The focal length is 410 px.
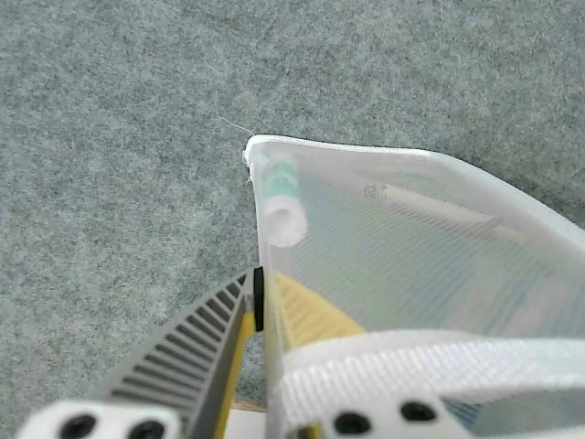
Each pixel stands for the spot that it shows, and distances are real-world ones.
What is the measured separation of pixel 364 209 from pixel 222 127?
0.106 meters

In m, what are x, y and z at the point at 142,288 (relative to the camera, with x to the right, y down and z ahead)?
(-0.085, 0.046, 0.252)

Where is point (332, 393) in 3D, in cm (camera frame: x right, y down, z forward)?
(0.7, 2.6, 6.0)

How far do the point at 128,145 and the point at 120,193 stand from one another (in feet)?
0.094

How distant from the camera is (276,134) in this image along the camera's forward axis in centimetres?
25.4

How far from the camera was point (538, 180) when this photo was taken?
0.274 metres

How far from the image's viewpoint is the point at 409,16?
257 mm

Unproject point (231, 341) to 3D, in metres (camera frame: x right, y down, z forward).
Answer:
(-0.010, 0.025, 0.081)

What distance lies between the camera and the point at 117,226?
0.248m

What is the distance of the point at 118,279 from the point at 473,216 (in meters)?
0.201

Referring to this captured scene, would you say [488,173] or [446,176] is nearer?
[446,176]

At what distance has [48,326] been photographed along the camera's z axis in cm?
24.9

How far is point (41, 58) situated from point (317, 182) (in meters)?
0.176

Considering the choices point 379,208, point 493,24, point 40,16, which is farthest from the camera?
point 493,24

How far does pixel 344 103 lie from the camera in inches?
10.10

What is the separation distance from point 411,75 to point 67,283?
0.245 meters

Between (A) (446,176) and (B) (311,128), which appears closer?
(A) (446,176)

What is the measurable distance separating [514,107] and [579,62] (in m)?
0.055

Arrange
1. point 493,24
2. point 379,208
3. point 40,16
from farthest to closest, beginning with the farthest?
point 493,24 > point 40,16 > point 379,208

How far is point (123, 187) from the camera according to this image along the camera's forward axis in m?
0.247

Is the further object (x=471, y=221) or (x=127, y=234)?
(x=127, y=234)

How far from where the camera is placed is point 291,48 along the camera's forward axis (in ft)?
0.822

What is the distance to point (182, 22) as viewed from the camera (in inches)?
9.58
